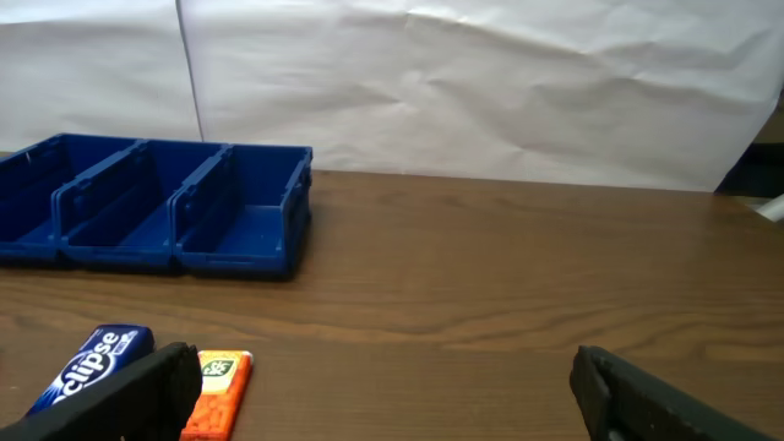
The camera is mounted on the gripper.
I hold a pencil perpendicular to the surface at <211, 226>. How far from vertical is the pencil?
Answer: 88°.
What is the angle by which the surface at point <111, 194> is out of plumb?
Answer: 1°.
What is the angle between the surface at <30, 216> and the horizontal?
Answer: 83°.
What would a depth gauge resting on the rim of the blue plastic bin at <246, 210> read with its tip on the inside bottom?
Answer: 8.0cm.
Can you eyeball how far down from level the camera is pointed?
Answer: 30°.
